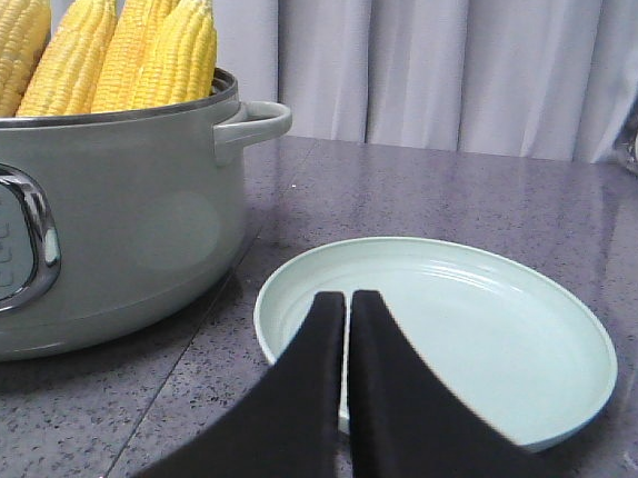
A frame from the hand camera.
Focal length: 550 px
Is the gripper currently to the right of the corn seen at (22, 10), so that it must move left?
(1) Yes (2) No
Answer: (1)
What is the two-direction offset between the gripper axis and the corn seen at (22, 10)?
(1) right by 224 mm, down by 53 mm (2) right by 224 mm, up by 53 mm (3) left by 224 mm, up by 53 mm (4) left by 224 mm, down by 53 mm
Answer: (3)
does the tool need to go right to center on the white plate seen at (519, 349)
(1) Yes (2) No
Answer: (1)
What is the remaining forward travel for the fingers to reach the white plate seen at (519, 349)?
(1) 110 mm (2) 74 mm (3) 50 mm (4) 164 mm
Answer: (4)
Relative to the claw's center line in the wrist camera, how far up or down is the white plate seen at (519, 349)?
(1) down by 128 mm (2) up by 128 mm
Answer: (1)
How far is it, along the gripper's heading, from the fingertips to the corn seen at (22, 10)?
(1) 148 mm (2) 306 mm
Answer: (2)
